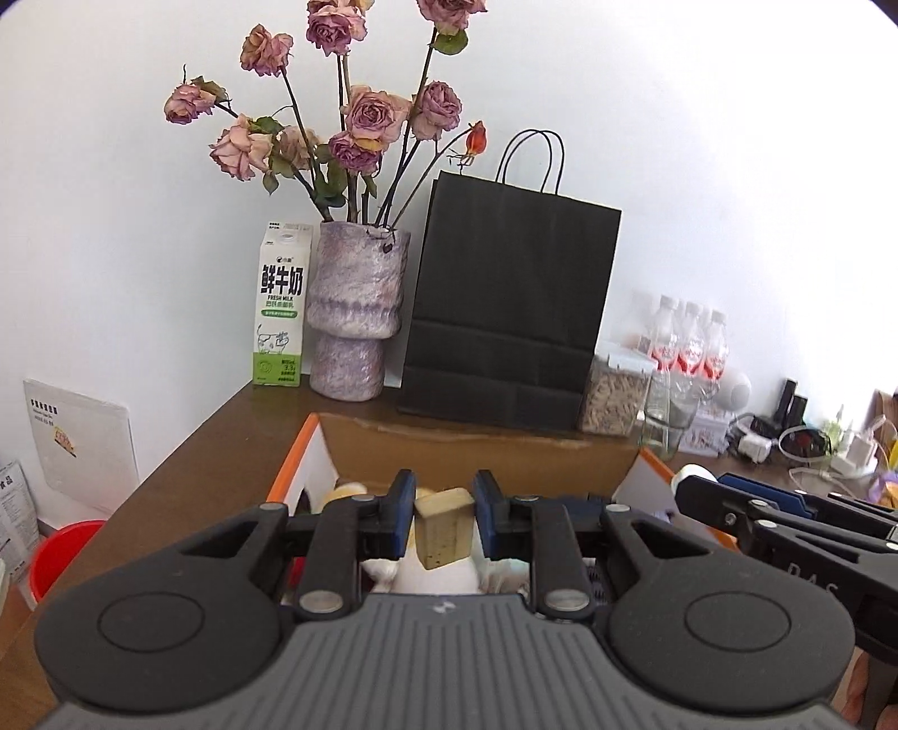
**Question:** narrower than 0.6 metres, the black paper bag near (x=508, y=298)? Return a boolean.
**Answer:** true

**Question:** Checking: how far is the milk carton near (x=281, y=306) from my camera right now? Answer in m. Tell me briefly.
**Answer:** Maybe 0.54 metres.

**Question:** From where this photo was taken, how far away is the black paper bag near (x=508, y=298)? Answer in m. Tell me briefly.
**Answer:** About 0.54 metres.

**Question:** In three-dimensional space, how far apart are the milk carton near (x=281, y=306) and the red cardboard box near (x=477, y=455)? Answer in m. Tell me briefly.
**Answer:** About 0.35 metres apart.

